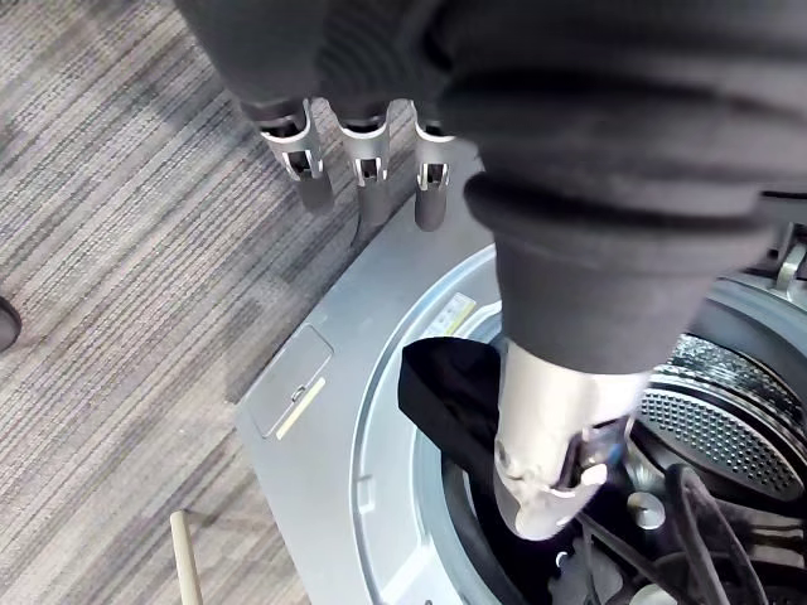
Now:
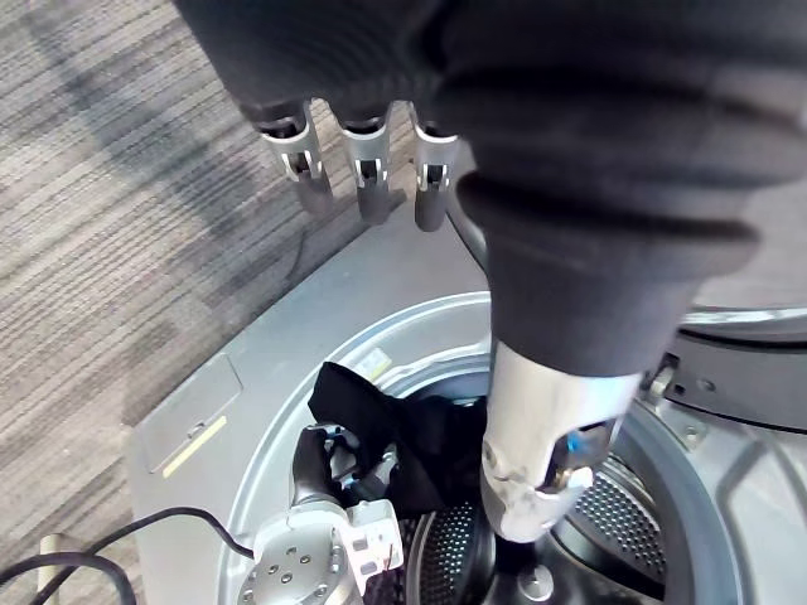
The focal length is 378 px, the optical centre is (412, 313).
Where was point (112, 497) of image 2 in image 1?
[225, 471]
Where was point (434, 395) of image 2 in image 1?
hidden
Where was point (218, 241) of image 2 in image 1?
[287, 215]
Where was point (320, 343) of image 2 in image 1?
[401, 297]
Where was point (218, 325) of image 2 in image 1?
[297, 299]
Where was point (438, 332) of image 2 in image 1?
hidden
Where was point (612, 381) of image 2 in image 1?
on the gripper
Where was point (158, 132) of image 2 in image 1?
[222, 112]
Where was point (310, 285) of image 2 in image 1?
[376, 247]
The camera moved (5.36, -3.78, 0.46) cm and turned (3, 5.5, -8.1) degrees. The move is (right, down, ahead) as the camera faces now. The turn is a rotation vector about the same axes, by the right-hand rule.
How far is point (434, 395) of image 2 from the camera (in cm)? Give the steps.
In image 1: hidden, so can't triangulate
Depth by eye: about 39.8 cm
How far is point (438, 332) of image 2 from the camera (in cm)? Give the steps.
In image 1: hidden, so can't triangulate
Depth by eye: about 41.8 cm
